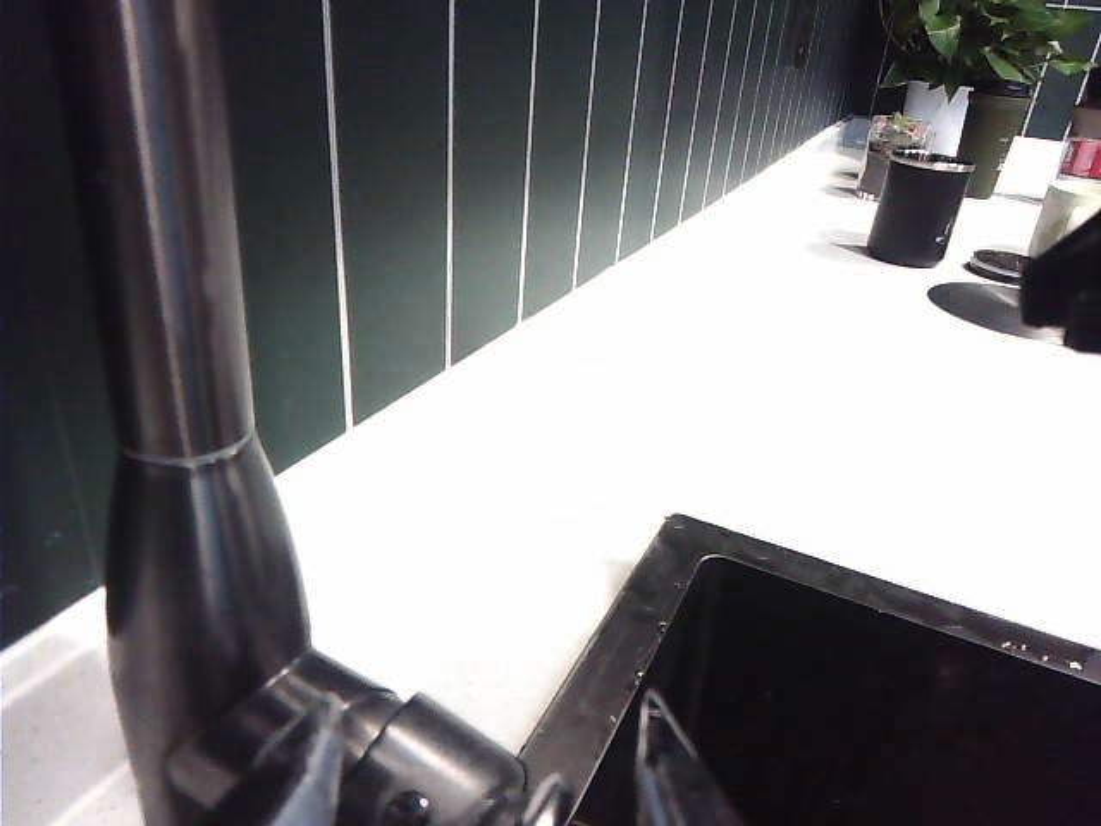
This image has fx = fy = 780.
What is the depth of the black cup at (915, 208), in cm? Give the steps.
True size ≈ 7.9 cm
Opposite edges: (881, 199), (956, 219)
Size in the image = √((956 - 881)² + (219 - 199)²) = 78 px
Depth = focal length · true size / size in the image = 780 · 7.9 / 78 = 79.0 cm
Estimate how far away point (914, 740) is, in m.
0.351
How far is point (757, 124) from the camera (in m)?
0.883
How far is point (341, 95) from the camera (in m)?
0.273
